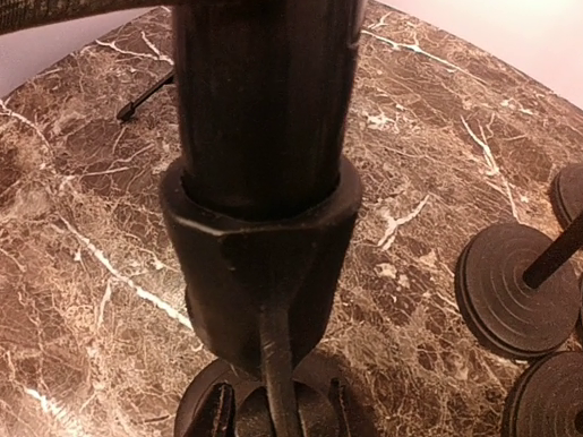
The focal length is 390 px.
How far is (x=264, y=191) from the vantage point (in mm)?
64

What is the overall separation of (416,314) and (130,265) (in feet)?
0.693

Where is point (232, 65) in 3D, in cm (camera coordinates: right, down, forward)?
(-0.8, -2.2, 5.2)

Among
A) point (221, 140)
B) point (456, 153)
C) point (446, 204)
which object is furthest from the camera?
point (456, 153)

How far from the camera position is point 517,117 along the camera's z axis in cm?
37.9

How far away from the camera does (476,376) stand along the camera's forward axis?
9.11 inches

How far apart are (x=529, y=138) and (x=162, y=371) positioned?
0.411 meters

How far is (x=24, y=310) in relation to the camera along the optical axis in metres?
0.247

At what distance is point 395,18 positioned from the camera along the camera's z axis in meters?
0.491

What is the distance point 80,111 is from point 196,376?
0.315 metres

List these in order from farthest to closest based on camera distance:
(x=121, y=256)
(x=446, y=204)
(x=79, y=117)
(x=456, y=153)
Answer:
(x=79, y=117)
(x=456, y=153)
(x=446, y=204)
(x=121, y=256)

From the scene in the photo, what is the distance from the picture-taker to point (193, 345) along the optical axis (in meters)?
0.243

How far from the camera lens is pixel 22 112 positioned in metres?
0.378

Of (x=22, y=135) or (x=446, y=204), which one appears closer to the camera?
(x=446, y=204)

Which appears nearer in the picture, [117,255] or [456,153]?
[117,255]

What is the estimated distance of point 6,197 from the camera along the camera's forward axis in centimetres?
30.7

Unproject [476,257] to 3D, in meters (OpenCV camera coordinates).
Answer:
(0.137, 0.030, 0.265)

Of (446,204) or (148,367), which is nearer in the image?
(148,367)

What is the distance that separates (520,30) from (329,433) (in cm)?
55.2

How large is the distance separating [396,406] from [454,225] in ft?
0.499

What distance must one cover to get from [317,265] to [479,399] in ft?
0.735

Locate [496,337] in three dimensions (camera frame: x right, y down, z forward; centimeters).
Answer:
(14.1, 8.3, 23.3)

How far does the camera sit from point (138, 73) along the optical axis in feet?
1.342
